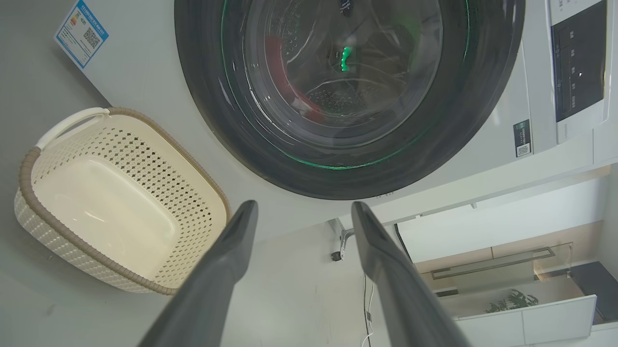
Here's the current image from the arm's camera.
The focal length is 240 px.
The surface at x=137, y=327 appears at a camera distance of 39 centimeters.
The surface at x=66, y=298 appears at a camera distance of 32 centimeters.
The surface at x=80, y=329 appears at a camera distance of 32 centimeters.
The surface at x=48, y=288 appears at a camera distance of 31 centimeters.
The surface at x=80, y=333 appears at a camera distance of 32 centimeters.
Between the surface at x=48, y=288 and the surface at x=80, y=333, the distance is 8 centimeters.
